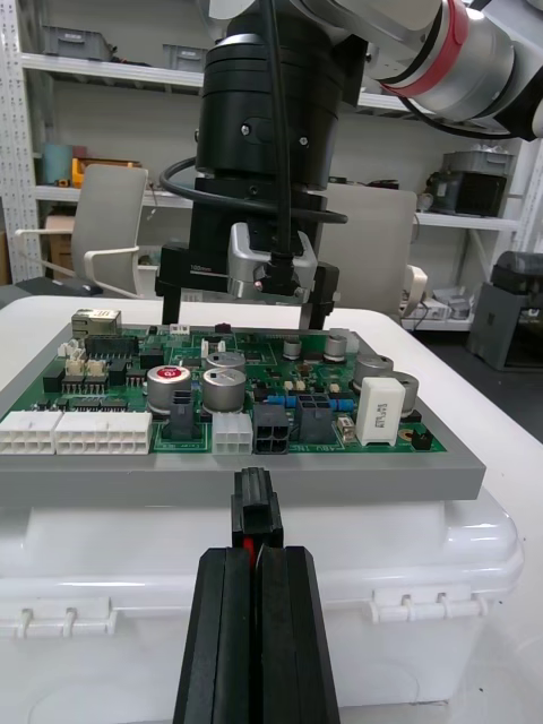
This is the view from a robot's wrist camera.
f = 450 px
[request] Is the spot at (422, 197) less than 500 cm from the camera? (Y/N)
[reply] Y.
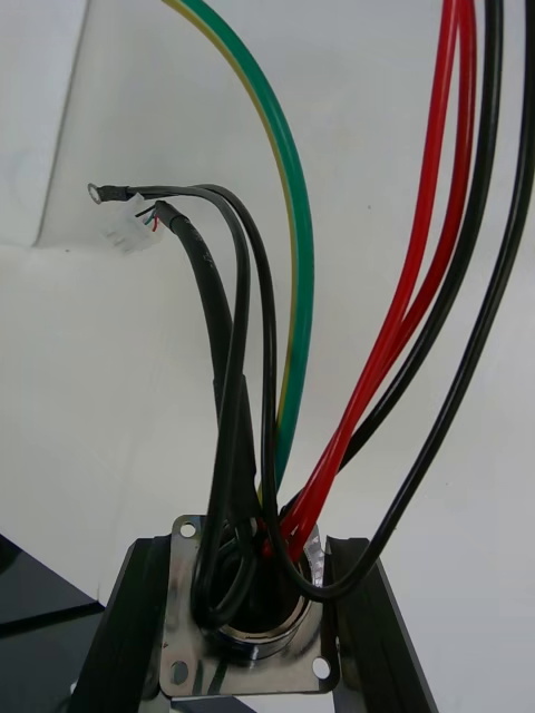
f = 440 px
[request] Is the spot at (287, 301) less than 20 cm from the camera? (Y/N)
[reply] N.
